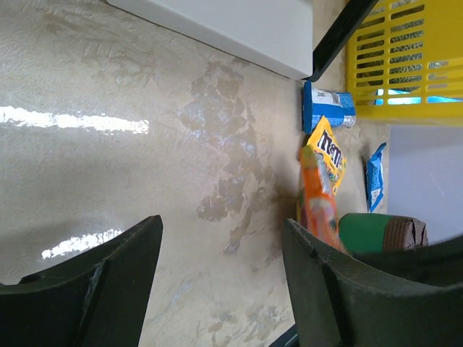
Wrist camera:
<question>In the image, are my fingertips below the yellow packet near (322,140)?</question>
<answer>yes</answer>
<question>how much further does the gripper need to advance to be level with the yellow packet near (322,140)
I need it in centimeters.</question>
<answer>20.4 cm</answer>
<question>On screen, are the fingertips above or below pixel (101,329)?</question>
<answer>above</answer>
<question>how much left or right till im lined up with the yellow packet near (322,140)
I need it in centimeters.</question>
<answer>right: 12.4 cm</answer>
